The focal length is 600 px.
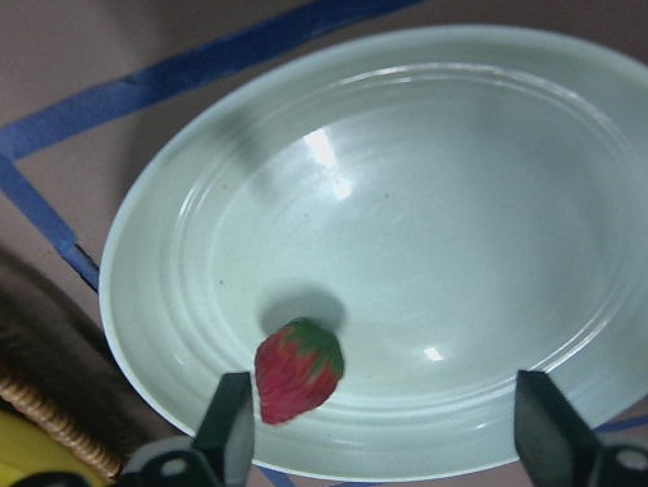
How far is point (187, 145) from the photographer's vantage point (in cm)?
14.3

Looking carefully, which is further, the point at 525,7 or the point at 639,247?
the point at 639,247

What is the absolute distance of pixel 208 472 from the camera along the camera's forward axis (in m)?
0.103

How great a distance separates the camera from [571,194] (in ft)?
0.591

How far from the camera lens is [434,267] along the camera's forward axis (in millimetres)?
201

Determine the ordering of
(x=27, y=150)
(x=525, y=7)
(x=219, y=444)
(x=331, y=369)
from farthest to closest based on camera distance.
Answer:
(x=331, y=369)
(x=27, y=150)
(x=525, y=7)
(x=219, y=444)

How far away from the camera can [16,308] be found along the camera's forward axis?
215 mm

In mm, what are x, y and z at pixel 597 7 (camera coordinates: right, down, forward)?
(69, -59, 148)

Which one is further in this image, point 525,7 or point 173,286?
point 173,286

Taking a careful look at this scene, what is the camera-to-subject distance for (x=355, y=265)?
199 millimetres

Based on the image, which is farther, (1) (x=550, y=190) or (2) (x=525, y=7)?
(1) (x=550, y=190)

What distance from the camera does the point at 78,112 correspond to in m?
0.164

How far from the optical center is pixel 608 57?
0.432ft

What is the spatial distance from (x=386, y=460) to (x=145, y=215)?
6.16 inches

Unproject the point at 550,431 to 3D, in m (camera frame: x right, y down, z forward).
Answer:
(0.047, 0.039, 0.122)

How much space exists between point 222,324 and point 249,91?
103 mm

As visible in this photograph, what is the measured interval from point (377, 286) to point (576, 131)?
0.082 m

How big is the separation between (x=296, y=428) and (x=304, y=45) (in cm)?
15.8

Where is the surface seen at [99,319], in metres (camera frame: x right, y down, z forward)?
(-0.082, 0.028, 0.221)

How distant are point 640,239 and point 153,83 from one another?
0.503 ft

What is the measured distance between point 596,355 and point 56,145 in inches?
7.82

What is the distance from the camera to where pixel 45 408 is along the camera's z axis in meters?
0.195

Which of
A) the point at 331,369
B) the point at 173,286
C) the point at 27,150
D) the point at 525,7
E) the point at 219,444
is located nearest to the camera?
the point at 219,444
